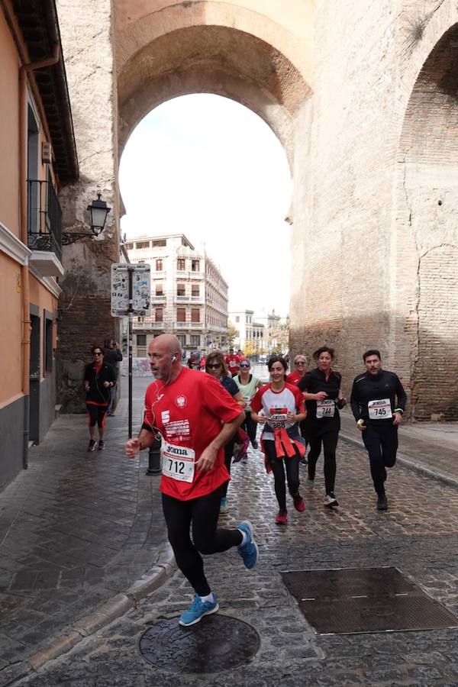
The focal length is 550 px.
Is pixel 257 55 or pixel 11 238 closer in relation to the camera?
pixel 11 238

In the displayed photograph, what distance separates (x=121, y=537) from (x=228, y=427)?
7.10ft

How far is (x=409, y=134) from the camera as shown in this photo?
12.5 meters

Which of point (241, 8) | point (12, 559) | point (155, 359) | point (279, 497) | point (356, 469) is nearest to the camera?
point (155, 359)

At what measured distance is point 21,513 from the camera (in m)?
5.54

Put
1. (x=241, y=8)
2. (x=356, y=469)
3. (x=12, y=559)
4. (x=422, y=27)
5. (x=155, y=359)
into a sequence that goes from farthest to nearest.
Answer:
(x=241, y=8) > (x=422, y=27) > (x=356, y=469) > (x=12, y=559) > (x=155, y=359)

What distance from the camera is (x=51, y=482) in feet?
22.5

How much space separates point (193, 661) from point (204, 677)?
0.17 m

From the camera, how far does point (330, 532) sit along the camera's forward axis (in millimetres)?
5168

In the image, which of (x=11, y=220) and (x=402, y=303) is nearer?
(x=11, y=220)

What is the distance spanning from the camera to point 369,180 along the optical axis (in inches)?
551

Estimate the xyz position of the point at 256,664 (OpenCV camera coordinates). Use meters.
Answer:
(0.15, 1.74, 2.98)

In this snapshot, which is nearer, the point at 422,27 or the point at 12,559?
the point at 12,559

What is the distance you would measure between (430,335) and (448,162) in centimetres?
403

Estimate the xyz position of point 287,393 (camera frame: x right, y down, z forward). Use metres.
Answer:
(0.60, 0.51, 5.64)

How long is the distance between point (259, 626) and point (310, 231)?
1649cm

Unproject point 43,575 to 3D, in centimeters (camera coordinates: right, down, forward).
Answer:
(-136, 171, 405)

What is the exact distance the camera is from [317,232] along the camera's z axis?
18078 millimetres

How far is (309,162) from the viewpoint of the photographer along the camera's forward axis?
62.4ft

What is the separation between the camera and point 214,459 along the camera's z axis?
10.8ft

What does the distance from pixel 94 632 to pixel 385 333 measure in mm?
10831

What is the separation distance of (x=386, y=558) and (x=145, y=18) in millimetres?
18979

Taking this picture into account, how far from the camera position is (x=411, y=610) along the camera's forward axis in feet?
11.8
